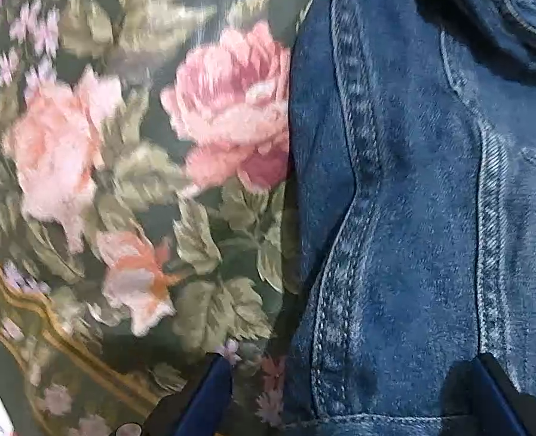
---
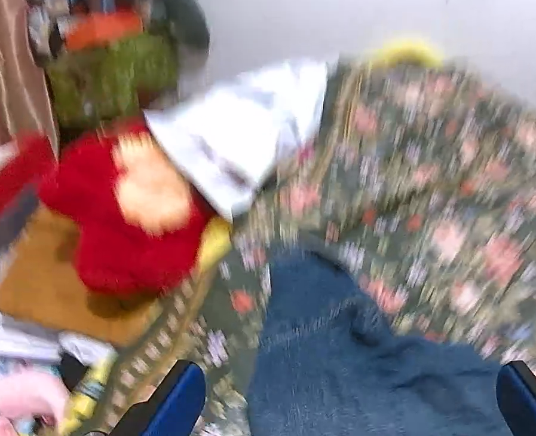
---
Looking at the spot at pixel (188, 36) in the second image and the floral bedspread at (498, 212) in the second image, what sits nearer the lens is the floral bedspread at (498, 212) in the second image.
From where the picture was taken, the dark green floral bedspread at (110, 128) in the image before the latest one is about 4.3 inches away.
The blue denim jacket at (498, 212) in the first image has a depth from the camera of 4.6 inches.
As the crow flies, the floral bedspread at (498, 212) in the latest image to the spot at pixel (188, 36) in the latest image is 56.8 inches.
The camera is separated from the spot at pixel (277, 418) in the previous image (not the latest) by 4.6 inches.
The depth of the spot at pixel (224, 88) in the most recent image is 29.1 inches.
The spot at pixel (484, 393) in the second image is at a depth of 7.6 inches.
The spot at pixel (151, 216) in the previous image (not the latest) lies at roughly 4.4 inches from the camera.
